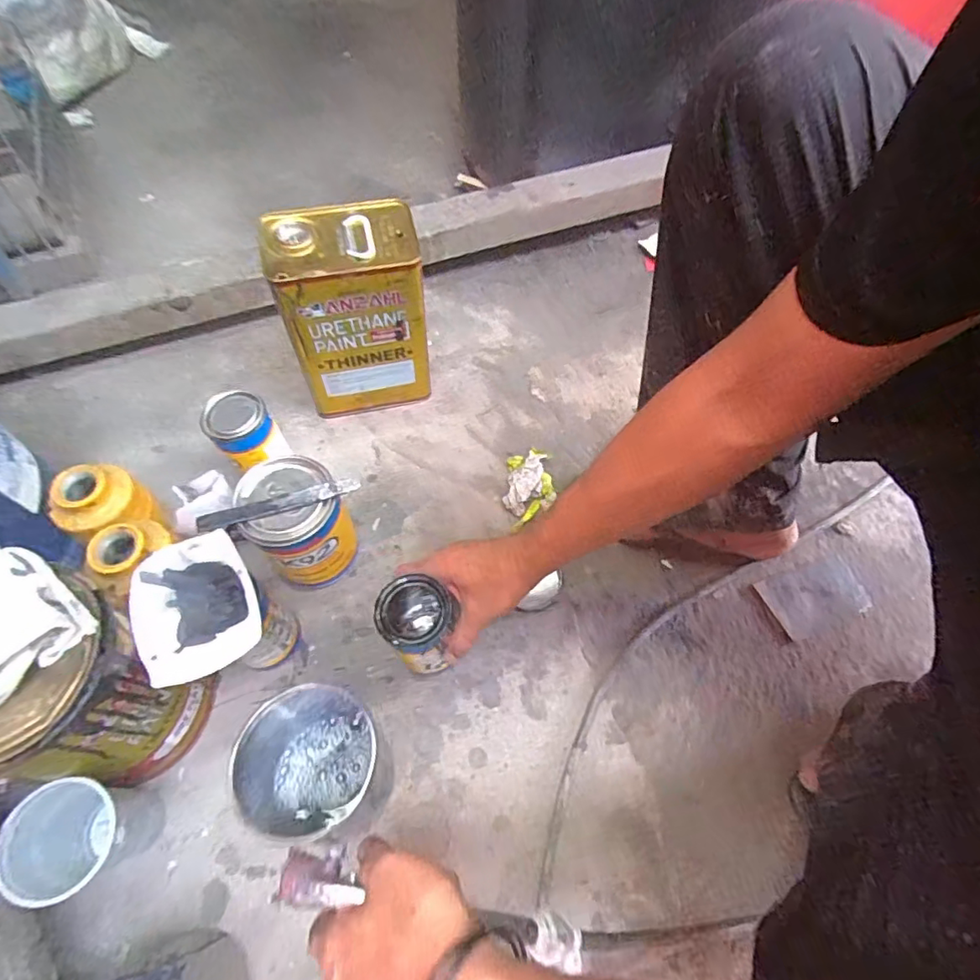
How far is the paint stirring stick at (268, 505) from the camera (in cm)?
57.9
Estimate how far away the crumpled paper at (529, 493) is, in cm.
72.8
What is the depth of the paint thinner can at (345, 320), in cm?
72.0
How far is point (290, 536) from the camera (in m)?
0.59
